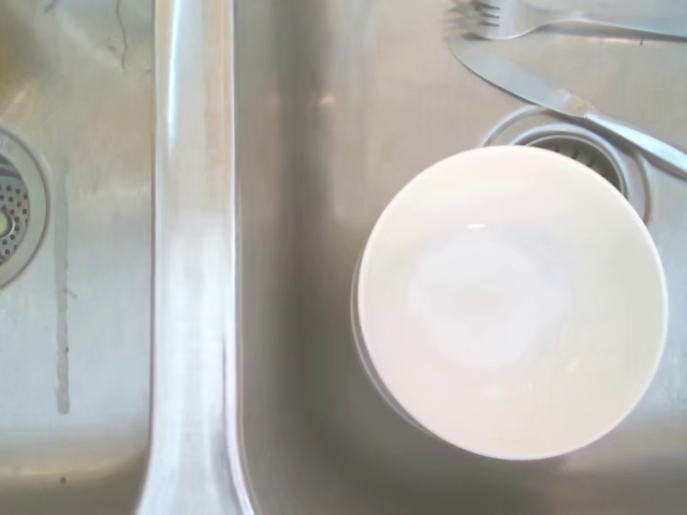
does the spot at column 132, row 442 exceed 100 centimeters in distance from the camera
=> no
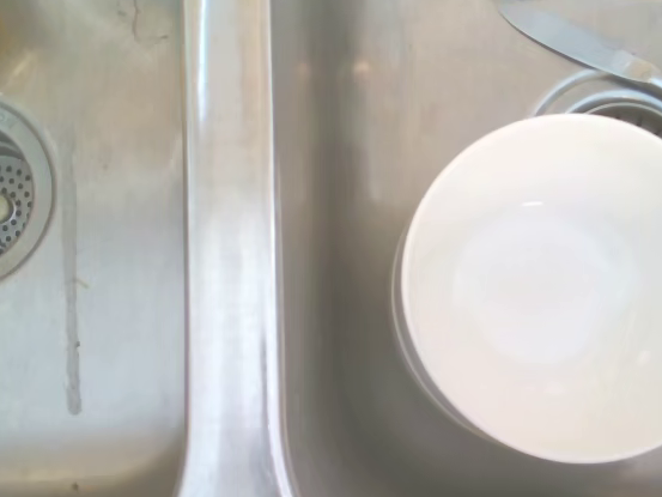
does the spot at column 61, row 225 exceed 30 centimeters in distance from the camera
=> yes
